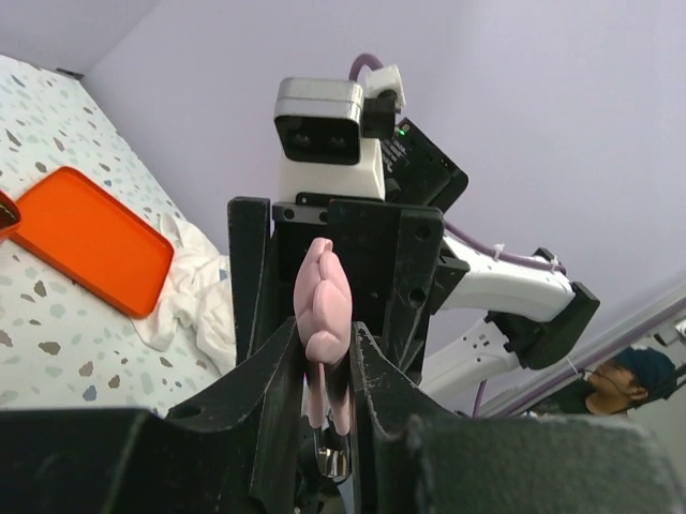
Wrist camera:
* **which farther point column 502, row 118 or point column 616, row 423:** point column 502, row 118
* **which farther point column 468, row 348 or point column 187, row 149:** point column 187, row 149
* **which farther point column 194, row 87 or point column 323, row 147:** point column 194, row 87
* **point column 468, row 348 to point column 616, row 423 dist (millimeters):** 498
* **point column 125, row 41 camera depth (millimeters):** 799
